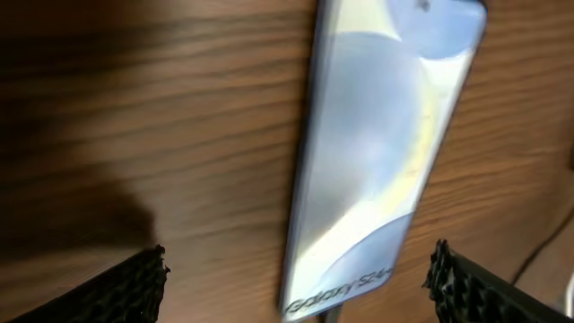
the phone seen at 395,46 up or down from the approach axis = up
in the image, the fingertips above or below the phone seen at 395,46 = below
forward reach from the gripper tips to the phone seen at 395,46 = 4.0 centimeters
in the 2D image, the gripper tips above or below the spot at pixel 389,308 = above
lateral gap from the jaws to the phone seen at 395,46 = 3.9 centimeters right
